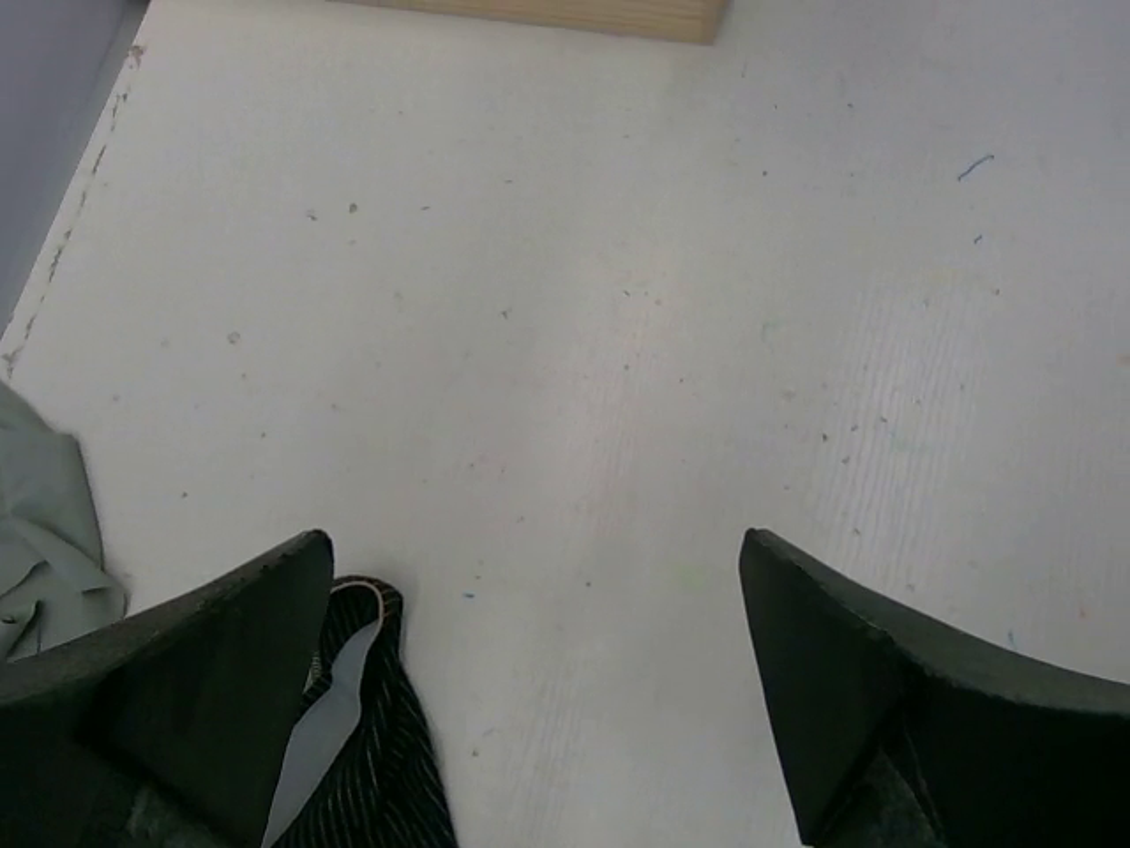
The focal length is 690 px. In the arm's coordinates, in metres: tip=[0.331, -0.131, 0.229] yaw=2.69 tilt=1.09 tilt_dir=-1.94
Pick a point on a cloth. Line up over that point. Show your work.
Cloth: pixel (359, 781)
Where the gripper would land: (622, 577)
Offset right in the image ≈ -0.125 m
Offset up in the image ≈ -0.096 m
Image right, in the arm's axes = (cos(yaw), sin(yaw)) = (cos(2.69), sin(2.69)) = (-0.900, 0.436)
Image up, in the arm's axes = (-sin(yaw), cos(yaw)) = (-0.436, -0.900)
Move = offset right × image right + offset up × image up = -0.125 × (-0.900, 0.436) + (-0.096) × (-0.436, -0.900) = (0.154, 0.032) m
Goal = tip + move = (0.331, -0.131) + (0.154, 0.032) = (0.485, -0.099) m
Length of the move = √(0.154² + 0.032²) = 0.157 m
Lined up to begin with (within 0.02 m)? 0.157 ≥ 0.02, so no
